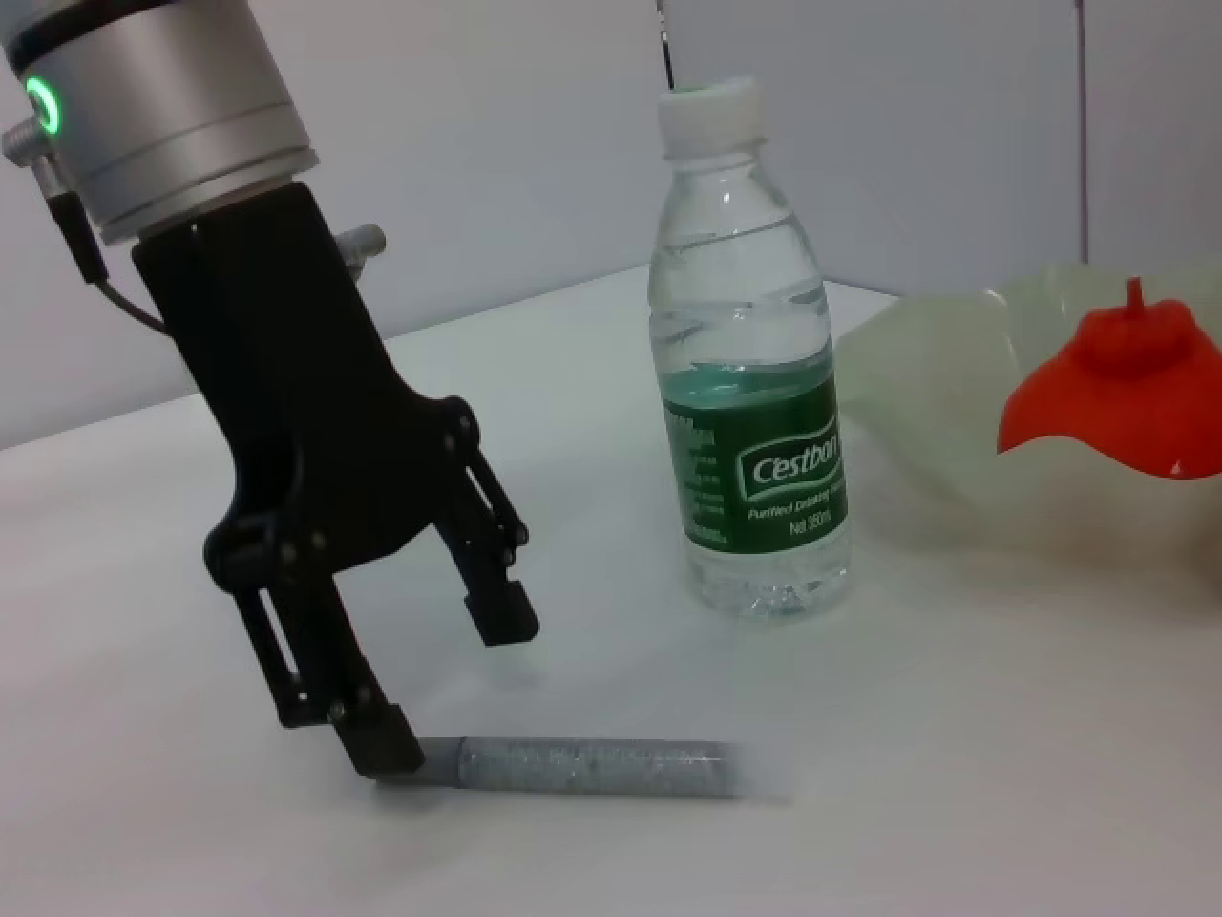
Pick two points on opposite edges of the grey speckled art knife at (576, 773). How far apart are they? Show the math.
Physical size ~ 1.6 cm
Endpoints: (576, 793), (577, 739)
Size in the image = sqrt((577 - 576)**2 + (793 - 739)**2) = 54 px
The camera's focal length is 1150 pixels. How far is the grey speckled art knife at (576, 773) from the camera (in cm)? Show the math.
Distance from the camera = focal length * physical size / size in the image = 1150 * 1.6 / 54 = 34.1 cm
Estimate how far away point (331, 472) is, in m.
0.30
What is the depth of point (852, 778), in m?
0.33
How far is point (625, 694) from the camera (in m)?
0.39
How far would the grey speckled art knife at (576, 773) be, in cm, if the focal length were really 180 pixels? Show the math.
Distance from the camera = focal length * physical size / size in the image = 180 * 1.6 / 54 = 5.3 cm
